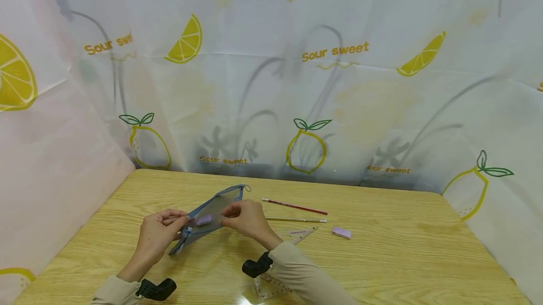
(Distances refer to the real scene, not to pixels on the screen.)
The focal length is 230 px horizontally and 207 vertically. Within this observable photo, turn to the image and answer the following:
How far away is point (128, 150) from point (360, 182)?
82.4cm

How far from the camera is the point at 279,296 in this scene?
0.433 m

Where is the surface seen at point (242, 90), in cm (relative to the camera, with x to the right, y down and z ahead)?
(-8.2, -19.3, 64.7)

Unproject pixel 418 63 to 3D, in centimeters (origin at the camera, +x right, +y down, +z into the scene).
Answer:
(36.1, -24.2, 57.8)

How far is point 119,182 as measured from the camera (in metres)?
0.648

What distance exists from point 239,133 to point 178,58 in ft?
0.934

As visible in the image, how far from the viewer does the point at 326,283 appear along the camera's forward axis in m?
0.337

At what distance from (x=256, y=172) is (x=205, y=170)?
18.4cm

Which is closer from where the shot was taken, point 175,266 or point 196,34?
point 175,266

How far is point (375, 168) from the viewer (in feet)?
2.620

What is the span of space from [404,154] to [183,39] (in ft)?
2.430

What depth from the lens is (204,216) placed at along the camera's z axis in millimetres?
561

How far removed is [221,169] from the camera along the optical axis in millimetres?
816

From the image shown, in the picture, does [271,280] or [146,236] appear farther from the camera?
[271,280]

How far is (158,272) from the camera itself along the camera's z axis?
44.9cm

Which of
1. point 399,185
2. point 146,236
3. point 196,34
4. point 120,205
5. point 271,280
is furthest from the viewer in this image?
point 399,185

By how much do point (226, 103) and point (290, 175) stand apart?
0.364m

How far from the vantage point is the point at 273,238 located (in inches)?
16.14

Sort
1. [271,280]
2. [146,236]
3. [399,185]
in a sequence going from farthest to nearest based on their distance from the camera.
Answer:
[399,185] → [271,280] → [146,236]

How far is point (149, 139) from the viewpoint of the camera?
2.403ft

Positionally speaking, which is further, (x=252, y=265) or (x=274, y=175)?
(x=274, y=175)

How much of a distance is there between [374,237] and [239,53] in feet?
2.005

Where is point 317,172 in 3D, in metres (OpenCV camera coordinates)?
(0.166, 0.081, 0.823)
